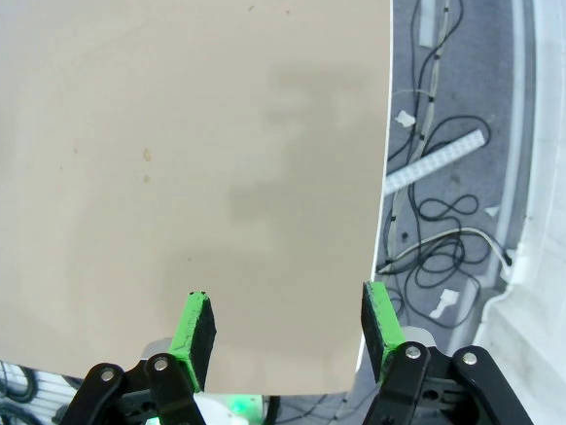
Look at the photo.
What's the range from the camera to point (x=257, y=75)? 11.7 inches
Please report the distance between the lens and point (x=349, y=281). 14.0 inches
Please tell me the depth of point (x=333, y=180) as seen from the camera. 12.8 inches
Tell me if point (x=345, y=82) is beyond 19 inches from the camera. no
Estimate the real-world distance between point (x=349, y=281) and point (x=257, y=75). 8.7 inches
Kindly provide the distance between point (x=132, y=100) and point (x=345, y=82). 7.7 inches
Find the distance between point (x=132, y=100) and the camera. 11.6 inches
Depth to point (x=94, y=37), please. 10.8 inches
